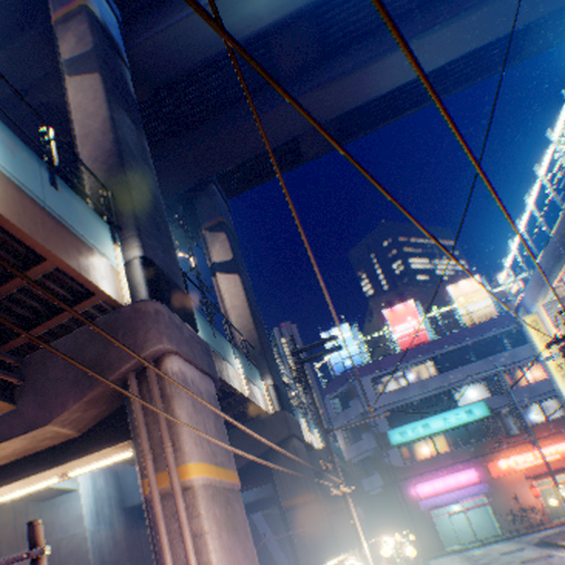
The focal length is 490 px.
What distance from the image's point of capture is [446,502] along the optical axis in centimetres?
3659

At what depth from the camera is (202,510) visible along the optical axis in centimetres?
1008

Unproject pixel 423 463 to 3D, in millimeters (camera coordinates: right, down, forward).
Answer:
(11035, 14485, 38698)

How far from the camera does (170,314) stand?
12.7m

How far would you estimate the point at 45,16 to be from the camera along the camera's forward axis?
803 inches

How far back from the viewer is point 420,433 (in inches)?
1563

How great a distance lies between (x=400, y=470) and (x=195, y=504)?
107 ft

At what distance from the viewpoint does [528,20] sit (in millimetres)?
29834

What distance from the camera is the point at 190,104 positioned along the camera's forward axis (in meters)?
28.3

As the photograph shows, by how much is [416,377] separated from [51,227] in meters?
37.2

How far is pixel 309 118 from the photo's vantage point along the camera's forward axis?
335 centimetres

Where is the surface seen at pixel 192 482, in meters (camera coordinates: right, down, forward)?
(-2.02, 4.47, 10.31)

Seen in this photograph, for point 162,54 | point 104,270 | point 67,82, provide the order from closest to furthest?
point 104,270 → point 67,82 → point 162,54

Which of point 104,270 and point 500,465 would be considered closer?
point 104,270

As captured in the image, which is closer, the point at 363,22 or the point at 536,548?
the point at 536,548

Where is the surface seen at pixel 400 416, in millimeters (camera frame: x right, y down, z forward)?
(9704, 11349, 41336)

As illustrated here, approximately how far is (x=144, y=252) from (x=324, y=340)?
25.1 ft

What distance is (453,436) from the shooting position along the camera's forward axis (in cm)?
3977

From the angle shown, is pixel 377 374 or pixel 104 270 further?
pixel 377 374

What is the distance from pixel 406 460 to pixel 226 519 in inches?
1268

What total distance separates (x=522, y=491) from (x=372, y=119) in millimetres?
28429

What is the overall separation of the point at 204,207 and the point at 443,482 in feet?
89.6

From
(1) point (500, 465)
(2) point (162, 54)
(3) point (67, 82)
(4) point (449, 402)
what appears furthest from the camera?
(4) point (449, 402)
